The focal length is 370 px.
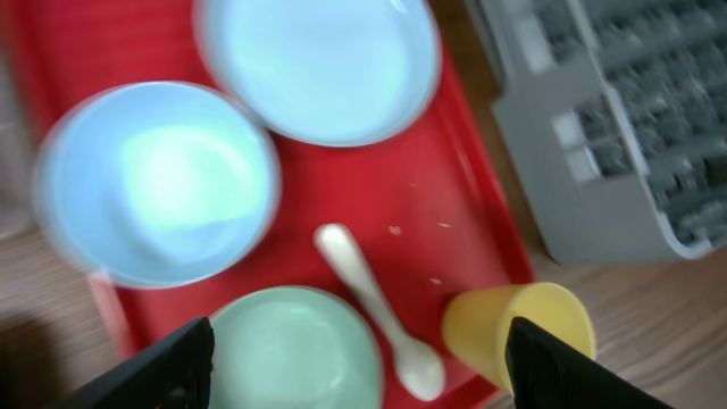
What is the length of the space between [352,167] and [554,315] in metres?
0.177

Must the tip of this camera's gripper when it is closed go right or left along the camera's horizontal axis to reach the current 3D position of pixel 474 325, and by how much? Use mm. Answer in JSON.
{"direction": "right", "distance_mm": 75}

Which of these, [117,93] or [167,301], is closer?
[117,93]

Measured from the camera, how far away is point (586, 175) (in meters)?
0.288

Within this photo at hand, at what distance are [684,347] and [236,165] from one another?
1.542 feet

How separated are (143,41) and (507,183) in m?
0.313

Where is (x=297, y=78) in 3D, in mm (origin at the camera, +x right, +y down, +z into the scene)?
(-52, -98, 285)

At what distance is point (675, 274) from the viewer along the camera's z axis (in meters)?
0.388

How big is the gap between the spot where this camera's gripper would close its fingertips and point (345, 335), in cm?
17.2

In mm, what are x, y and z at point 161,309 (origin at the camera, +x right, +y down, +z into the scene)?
(-132, 68, 238)

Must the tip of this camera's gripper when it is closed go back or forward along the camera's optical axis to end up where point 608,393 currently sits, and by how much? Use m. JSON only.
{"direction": "back", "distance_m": 0.037}

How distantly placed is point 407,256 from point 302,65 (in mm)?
172

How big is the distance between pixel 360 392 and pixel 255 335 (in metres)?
0.080

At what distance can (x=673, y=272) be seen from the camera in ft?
1.271

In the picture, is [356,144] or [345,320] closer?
[345,320]

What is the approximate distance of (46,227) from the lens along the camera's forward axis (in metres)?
0.227

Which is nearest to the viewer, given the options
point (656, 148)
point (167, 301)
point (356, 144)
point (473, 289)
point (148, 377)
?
point (148, 377)

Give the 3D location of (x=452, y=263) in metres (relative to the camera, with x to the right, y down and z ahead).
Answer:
(0.073, 0.047, 0.306)

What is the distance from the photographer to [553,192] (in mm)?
318

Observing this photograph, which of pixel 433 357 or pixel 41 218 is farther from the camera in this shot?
pixel 433 357

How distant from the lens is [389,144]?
305 mm

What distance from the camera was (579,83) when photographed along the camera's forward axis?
27.0 centimetres

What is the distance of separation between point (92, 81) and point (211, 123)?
0.085m

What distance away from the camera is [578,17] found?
25.8 cm

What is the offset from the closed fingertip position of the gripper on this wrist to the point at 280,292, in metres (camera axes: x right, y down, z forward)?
(-0.054, 0.023, 0.144)

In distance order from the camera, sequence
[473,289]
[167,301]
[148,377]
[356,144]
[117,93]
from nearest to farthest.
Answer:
1. [148,377]
2. [117,93]
3. [167,301]
4. [356,144]
5. [473,289]

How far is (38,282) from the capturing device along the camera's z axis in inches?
8.72
